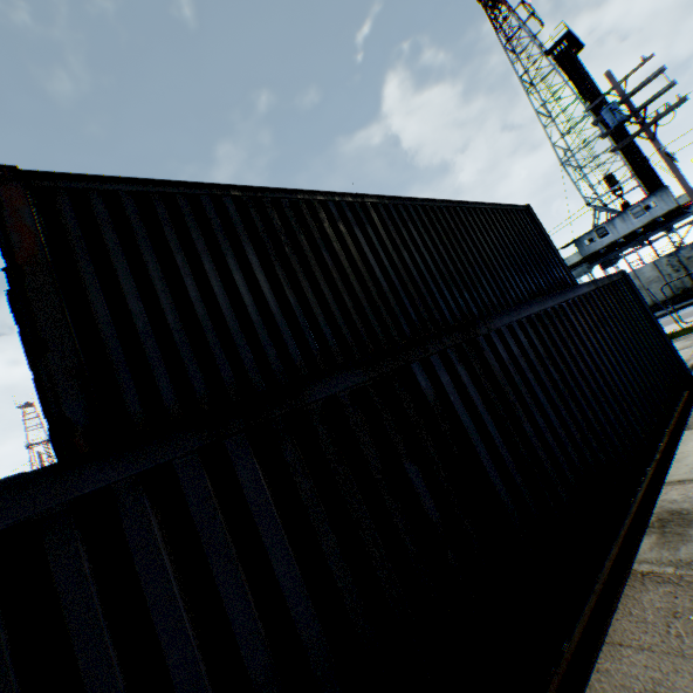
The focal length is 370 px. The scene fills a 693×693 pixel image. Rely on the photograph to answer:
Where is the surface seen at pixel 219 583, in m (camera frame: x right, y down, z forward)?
(-0.64, 1.20, 1.90)

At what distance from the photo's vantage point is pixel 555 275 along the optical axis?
10300 mm

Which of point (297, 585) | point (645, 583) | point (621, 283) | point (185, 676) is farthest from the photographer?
point (621, 283)

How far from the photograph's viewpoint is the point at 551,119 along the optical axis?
35.8 m

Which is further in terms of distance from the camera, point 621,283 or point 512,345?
point 621,283

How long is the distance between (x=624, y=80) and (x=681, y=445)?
46.6 feet

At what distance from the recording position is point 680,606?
10.7 ft

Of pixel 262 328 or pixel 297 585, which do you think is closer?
pixel 297 585

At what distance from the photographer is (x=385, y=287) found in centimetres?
594

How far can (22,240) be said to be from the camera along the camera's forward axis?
3.25 m

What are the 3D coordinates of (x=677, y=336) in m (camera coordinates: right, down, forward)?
(13.14, -0.42, 15.05)

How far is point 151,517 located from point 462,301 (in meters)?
6.38

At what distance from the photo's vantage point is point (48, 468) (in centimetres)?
169

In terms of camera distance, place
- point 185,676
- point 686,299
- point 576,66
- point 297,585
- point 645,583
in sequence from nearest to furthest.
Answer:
point 185,676 → point 297,585 → point 645,583 → point 686,299 → point 576,66

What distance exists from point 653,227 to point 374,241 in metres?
36.8

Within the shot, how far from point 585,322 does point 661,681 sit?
4.78m

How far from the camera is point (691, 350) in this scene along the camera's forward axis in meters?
11.7

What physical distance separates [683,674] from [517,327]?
10.9ft

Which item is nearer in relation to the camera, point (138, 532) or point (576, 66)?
point (138, 532)

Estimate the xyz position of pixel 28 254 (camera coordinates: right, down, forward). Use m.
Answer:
(-2.78, -0.81, 3.23)

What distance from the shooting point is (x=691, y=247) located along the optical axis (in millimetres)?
25257

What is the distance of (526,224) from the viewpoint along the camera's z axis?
418 inches

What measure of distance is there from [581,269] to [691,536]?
119 ft
